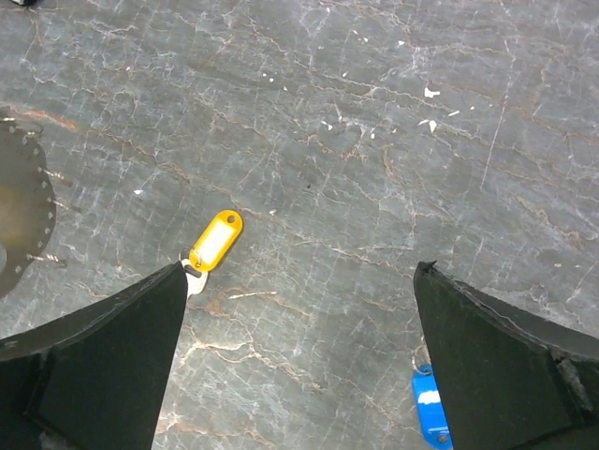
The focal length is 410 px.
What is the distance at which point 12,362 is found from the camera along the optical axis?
2.46 inches

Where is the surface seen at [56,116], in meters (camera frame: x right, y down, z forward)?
(-0.198, -0.088, 0.331)

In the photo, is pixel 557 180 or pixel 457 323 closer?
pixel 457 323

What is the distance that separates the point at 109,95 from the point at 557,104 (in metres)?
0.335

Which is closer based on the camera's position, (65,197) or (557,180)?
(557,180)

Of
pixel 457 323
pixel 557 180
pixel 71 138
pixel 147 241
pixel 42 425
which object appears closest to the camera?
pixel 42 425

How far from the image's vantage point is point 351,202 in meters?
0.280

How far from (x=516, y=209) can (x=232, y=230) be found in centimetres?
19.1

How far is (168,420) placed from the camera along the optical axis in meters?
0.268

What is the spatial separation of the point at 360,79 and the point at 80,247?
243mm

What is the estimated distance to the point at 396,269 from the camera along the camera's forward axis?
0.267 metres

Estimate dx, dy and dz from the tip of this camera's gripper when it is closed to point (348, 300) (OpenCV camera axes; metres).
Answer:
(0.032, 0.033, 0.118)

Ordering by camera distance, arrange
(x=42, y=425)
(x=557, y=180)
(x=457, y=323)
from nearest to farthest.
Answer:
(x=42, y=425) < (x=457, y=323) < (x=557, y=180)

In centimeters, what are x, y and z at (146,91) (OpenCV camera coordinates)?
(-12.2, -10.6, 32.3)

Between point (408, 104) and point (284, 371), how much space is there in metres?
0.204

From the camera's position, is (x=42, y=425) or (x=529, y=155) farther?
(x=529, y=155)

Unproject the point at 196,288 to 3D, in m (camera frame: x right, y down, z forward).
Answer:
(-0.072, 0.044, 0.284)

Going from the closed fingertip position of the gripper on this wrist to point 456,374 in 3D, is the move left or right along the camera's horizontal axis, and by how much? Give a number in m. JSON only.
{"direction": "right", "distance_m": 0.043}

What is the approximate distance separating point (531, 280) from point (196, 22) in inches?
12.41

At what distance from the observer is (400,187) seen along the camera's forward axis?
0.911 feet

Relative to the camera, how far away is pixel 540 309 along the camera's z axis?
9.82 inches

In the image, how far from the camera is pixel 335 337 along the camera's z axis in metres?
0.264

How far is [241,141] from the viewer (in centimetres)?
30.2

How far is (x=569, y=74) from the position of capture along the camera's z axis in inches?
10.88

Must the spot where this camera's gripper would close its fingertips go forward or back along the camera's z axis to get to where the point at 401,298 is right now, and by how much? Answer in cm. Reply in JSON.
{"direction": "forward", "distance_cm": 11.4}

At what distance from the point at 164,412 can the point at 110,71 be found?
26.6cm

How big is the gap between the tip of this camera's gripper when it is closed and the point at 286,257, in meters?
0.130
